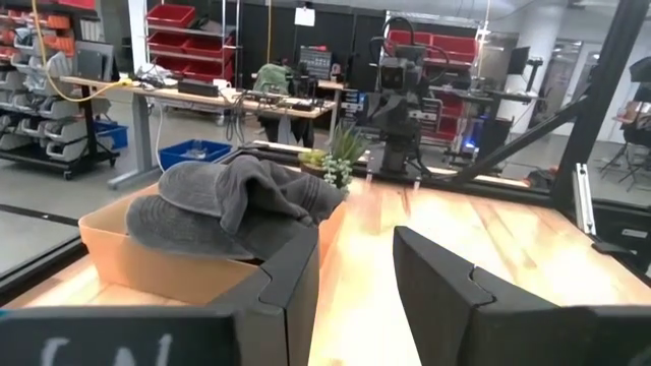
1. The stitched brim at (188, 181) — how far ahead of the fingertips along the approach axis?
205 mm.
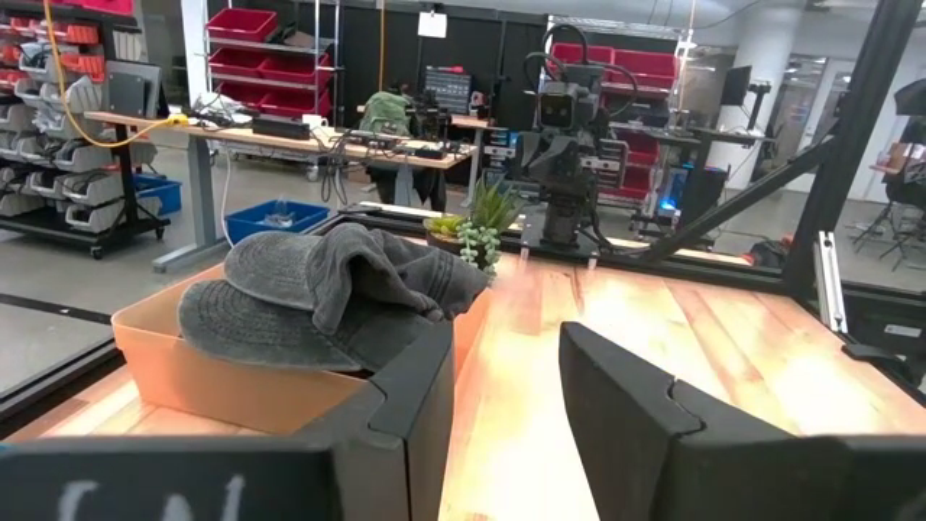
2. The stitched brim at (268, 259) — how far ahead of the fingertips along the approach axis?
214 mm.
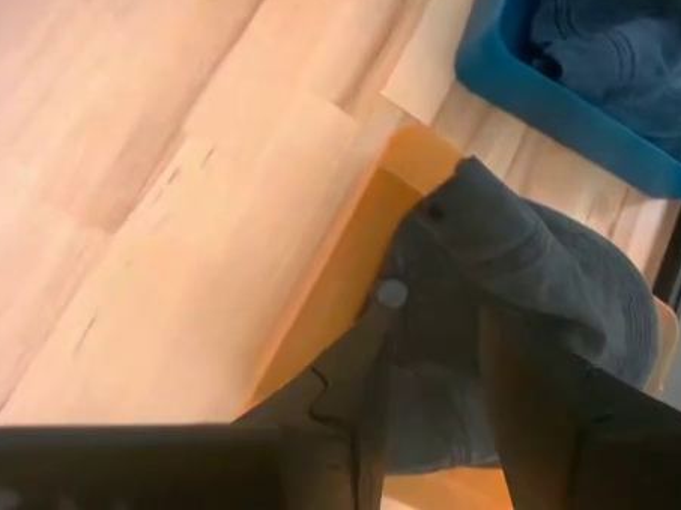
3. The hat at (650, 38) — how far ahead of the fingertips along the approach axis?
252 mm.
